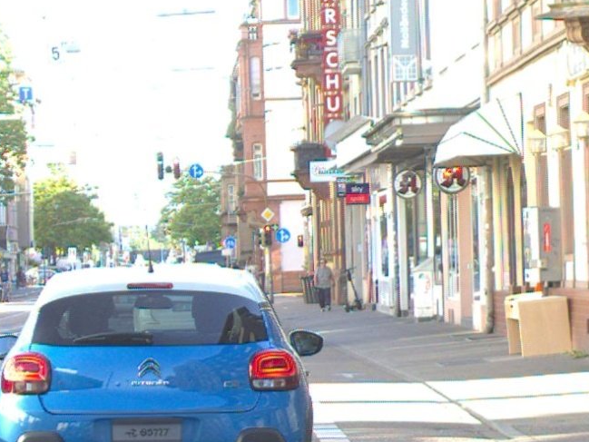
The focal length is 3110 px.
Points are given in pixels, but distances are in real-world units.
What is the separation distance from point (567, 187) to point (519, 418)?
16850 millimetres

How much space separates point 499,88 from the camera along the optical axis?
5484 cm

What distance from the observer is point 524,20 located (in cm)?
5019

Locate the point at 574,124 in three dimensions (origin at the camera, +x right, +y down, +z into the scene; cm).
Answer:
(392, -134, 4382)

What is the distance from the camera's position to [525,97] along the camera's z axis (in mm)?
46980

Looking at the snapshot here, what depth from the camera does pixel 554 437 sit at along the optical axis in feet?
83.8

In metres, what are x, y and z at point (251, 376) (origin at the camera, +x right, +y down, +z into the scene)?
(-0.22, 0.78, 15.67)

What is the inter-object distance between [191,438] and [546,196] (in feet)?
109

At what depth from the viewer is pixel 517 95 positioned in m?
46.9

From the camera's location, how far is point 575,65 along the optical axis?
143ft

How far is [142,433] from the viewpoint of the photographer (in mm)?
15541

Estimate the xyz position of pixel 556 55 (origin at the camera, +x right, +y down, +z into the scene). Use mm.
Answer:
(3826, -2394, 45612)

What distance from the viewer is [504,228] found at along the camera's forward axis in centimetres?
5562

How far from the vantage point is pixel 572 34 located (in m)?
42.9
